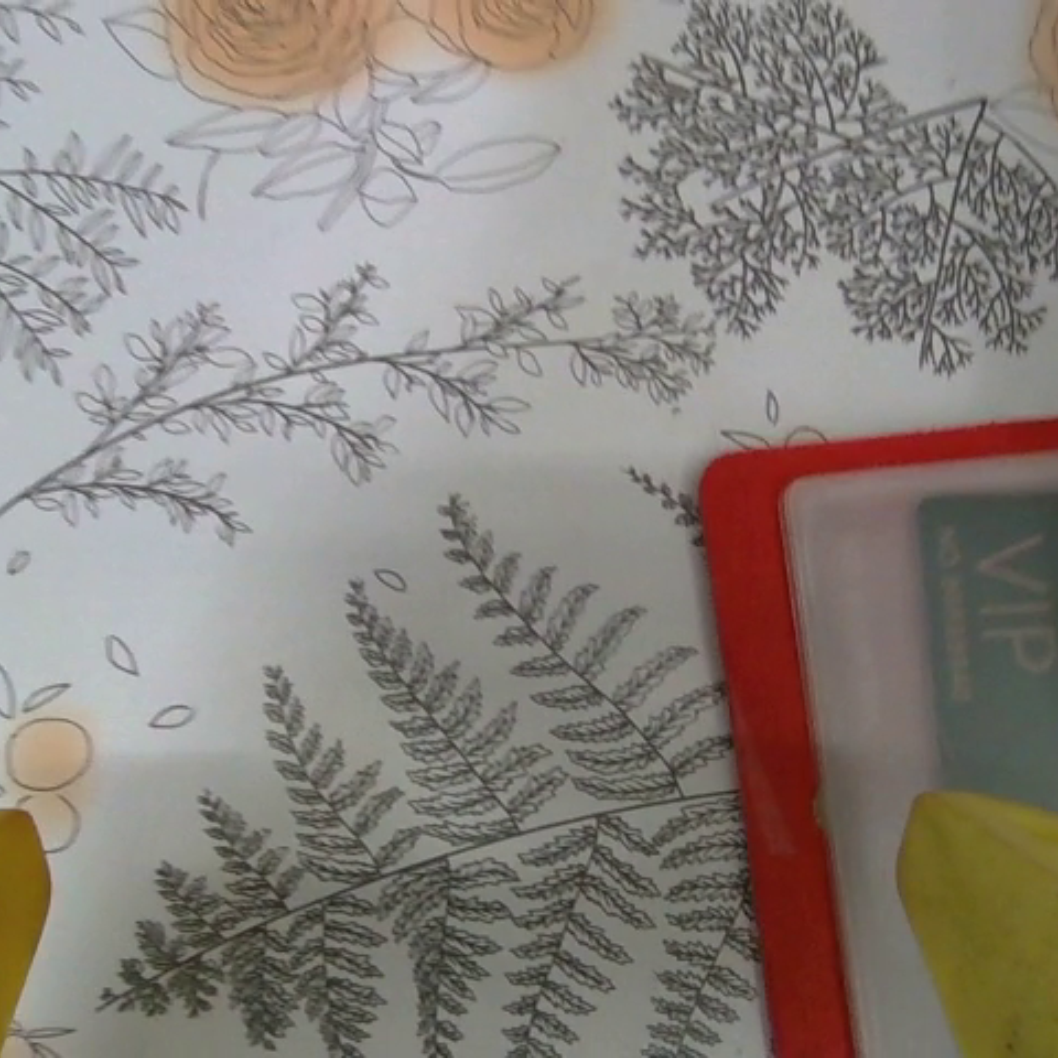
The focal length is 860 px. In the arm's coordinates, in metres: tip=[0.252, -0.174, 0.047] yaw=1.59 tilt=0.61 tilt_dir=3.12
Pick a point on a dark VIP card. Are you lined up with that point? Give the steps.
Dark VIP card: pixel (1037, 583)
Where the gripper would land if lowered straight down: (464, 796)
Error right in the picture ≈ 0.083 m
Error up in the picture ≈ 0.030 m
Picture right, in the arm's axes = (cos(yaw), sin(yaw)) = (cos(1.59), sin(1.59)) = (-0.019, 1.000)
Picture up, in the arm's axes = (-sin(yaw), cos(yaw)) = (-1.000, -0.019)
Move = error right × picture right + error up × picture up = 0.083 × (-0.019, 1.000) + 0.030 × (-1.000, -0.019) = (-0.032, 0.082) m
Goal = tip + move = (0.252, -0.174) + (-0.032, 0.082) = (0.220, -0.092) m
Length of the move = √((-0.032)² + 0.082²) = 0.088 m
Lined up (within 0.02 m)? 0.088 ≥ 0.02, so no
